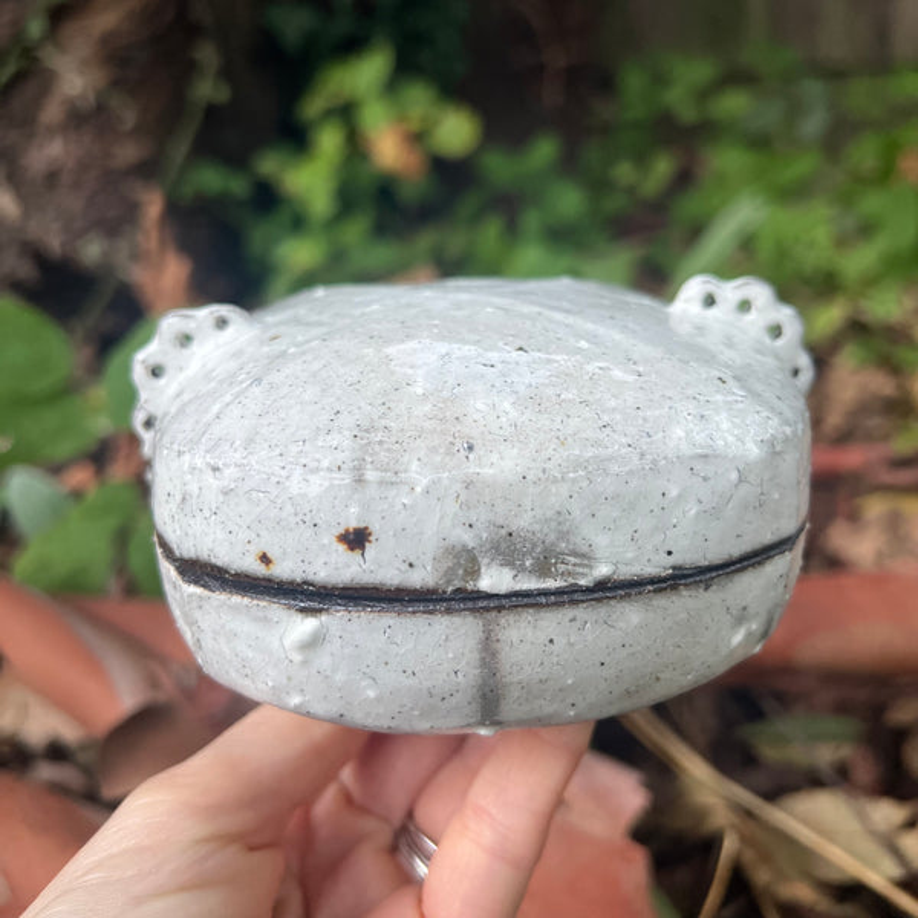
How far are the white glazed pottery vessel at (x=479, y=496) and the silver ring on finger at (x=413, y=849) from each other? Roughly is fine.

It's about 11 centimeters.

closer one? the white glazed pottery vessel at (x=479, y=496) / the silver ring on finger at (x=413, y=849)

The white glazed pottery vessel, it seems.

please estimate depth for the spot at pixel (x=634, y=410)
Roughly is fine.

Depth: 21 centimeters.

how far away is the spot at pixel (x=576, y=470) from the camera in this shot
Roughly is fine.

Approximately 21 centimeters.

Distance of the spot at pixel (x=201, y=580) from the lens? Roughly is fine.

Somewhere near 22 centimeters.

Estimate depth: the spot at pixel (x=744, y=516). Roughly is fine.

Approximately 22 centimeters.

